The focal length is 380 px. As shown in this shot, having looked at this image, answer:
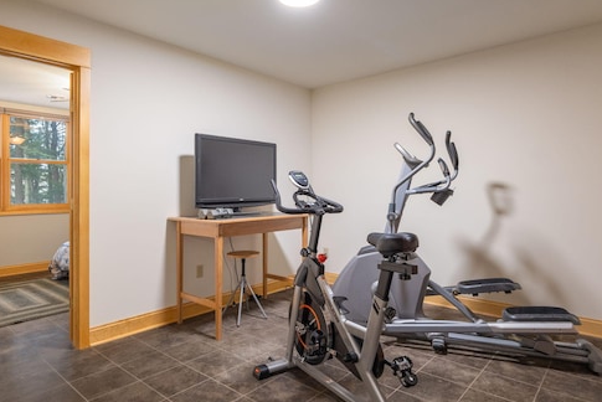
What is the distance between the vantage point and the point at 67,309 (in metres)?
3.70

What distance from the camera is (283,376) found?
238 cm

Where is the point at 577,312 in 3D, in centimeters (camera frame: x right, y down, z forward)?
(216, 87, 305)

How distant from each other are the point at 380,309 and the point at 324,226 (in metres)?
2.92

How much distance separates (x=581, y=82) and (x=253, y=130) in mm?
2894

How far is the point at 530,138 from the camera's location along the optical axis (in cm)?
321

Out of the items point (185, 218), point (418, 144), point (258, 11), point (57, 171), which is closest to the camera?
point (258, 11)

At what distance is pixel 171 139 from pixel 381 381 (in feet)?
8.13

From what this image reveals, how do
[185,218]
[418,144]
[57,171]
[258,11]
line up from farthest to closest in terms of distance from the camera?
[57,171]
[418,144]
[185,218]
[258,11]

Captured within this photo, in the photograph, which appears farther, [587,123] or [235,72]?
[235,72]

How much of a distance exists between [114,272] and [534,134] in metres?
3.55

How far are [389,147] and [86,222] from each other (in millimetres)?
2921

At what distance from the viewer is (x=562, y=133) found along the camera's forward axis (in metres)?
3.06

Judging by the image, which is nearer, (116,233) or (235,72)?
(116,233)

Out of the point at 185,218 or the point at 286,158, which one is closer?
the point at 185,218

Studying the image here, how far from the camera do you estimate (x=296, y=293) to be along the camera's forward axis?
2.33 m

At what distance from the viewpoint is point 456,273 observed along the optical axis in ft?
12.0

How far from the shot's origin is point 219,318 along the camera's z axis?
291 centimetres

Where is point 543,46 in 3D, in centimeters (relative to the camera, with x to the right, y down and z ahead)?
(198, -127, 313)

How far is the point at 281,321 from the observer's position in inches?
132

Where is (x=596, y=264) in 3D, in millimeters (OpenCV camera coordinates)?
(2246, 484, 2963)

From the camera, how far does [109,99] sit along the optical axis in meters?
2.86

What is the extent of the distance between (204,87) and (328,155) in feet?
5.69
